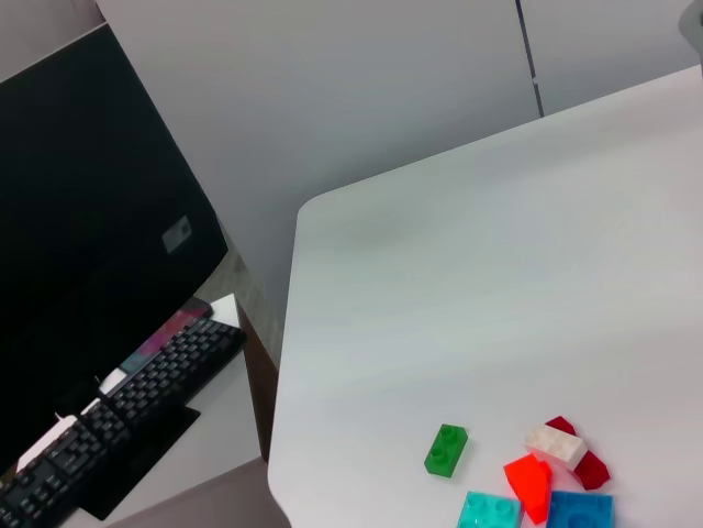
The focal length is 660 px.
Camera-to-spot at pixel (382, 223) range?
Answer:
670 mm.
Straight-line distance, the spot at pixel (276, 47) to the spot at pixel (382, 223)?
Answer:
218 mm.
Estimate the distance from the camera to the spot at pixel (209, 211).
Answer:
941 mm.
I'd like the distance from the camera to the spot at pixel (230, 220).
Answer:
820 mm.
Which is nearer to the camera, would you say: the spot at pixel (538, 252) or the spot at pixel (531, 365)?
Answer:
The spot at pixel (531, 365).
